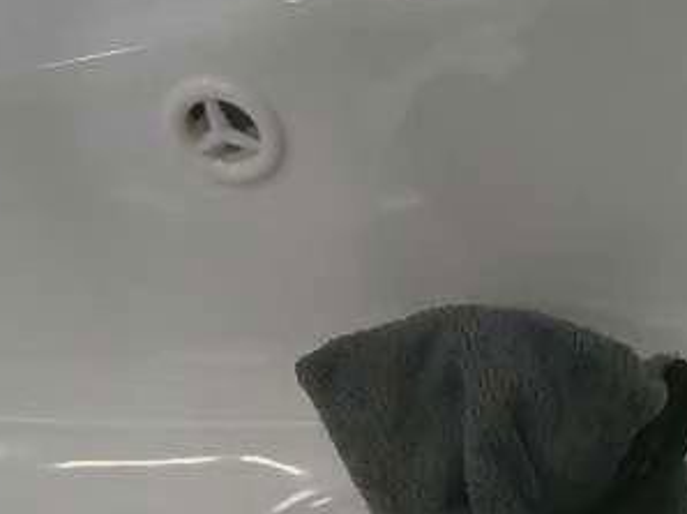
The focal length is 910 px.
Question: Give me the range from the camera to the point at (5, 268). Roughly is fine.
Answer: 11 in.

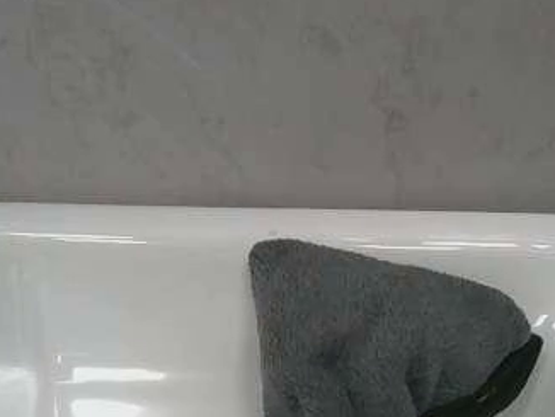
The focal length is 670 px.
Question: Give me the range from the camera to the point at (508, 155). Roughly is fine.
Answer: 11 in.

